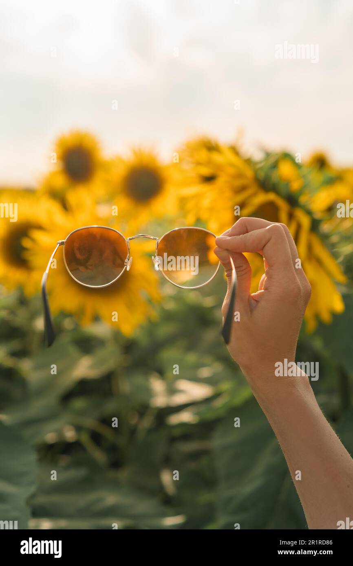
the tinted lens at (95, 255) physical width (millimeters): 52
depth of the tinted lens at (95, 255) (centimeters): 51.4
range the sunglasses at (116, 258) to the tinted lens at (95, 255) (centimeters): 1.9
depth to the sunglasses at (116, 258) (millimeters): 518
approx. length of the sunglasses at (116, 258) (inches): 6.3
